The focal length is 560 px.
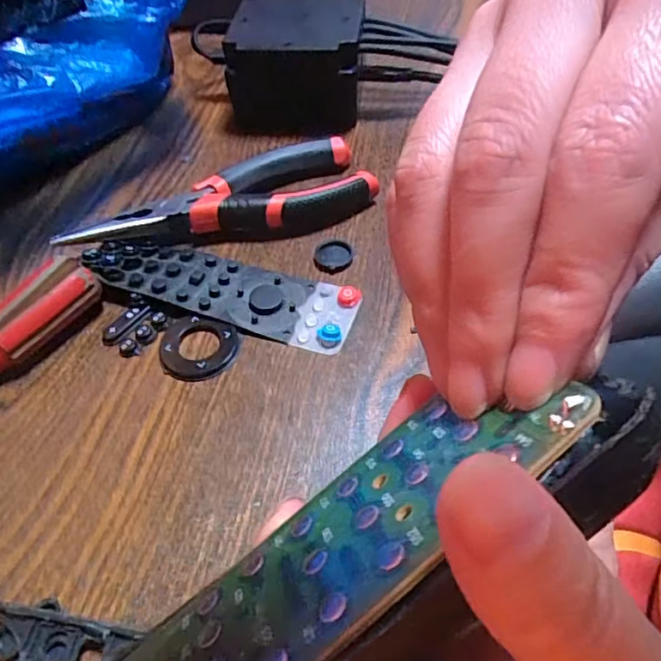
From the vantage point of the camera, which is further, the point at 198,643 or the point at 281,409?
the point at 281,409

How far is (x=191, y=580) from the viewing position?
7.22 inches

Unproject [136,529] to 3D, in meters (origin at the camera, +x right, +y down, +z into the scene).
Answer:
(-0.068, 0.070, 0.196)

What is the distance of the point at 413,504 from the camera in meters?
0.097

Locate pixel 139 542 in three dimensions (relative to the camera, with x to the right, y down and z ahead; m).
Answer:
(-0.066, 0.073, 0.193)

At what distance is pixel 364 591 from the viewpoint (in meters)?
0.087

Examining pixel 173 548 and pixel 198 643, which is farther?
pixel 173 548

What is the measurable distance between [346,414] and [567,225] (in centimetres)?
14.4

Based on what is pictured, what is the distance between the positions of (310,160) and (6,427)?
19.4cm

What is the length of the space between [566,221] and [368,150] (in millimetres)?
248

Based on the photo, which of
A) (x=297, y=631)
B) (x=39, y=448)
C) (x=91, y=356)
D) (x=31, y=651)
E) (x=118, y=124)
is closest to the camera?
(x=297, y=631)

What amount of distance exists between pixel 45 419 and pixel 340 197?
0.167 m

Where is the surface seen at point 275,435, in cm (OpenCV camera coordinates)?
(-2.1, 4.1, 21.5)

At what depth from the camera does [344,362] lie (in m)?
0.234

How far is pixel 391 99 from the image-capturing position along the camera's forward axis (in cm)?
35.1

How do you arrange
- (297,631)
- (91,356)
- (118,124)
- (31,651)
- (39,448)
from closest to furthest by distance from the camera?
(297,631) → (31,651) → (39,448) → (91,356) → (118,124)

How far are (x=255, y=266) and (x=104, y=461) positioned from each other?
0.366 feet

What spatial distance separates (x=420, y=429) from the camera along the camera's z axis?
0.375 feet

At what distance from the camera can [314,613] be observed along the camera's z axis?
0.294 feet

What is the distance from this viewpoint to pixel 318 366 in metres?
0.234

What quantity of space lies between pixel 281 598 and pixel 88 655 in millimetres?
111

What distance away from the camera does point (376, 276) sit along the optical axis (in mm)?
263
